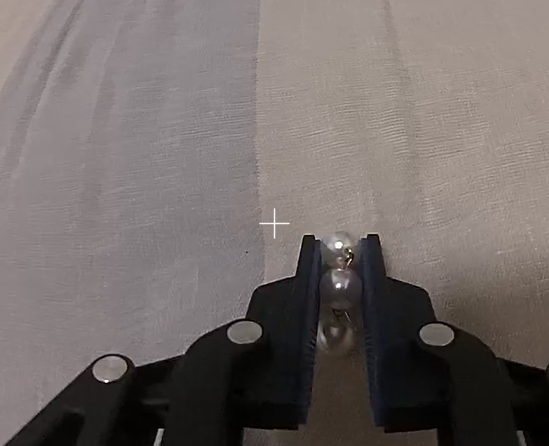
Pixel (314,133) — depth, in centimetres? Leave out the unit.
14.6

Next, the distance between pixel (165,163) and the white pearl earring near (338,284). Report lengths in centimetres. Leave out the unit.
7.9

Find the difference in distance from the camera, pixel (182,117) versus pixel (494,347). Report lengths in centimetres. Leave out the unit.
5.1

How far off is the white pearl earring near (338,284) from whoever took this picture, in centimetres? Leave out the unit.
11.8

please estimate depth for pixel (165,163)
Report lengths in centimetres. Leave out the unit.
15.5

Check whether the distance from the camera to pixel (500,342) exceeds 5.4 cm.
Yes.

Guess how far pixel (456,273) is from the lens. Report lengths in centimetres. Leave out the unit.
12.0

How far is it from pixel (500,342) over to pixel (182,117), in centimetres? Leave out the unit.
13.5

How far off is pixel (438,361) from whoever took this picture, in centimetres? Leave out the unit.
7.2

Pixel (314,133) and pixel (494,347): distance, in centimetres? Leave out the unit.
9.1

